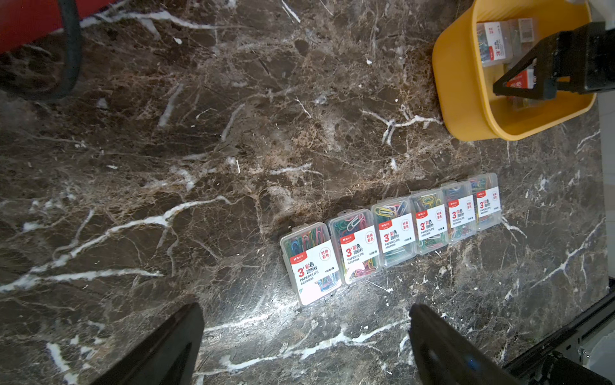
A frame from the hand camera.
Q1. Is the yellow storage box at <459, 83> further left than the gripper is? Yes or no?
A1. no

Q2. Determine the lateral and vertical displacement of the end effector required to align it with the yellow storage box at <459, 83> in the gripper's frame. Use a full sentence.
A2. The alignment correction needed for the yellow storage box at <459, 83> in the gripper's frame is 7.4 in right and 3.2 in up.

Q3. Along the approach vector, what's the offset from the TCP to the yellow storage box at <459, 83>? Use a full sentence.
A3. The forward distance from the fingertips along the approach axis to the yellow storage box at <459, 83> is 8.8 in.

